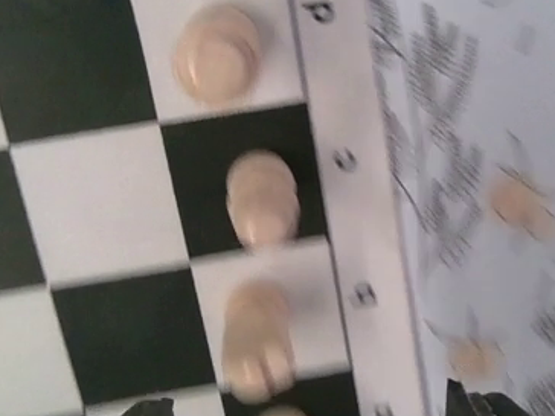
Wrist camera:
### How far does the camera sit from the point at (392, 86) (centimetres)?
16.5 centimetres

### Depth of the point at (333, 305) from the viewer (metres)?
0.178 metres

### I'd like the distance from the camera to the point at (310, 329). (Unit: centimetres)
18.0 centimetres

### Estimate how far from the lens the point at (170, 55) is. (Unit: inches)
6.3 inches

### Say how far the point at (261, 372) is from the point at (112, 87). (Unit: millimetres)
77 millimetres

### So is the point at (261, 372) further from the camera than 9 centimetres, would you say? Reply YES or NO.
YES

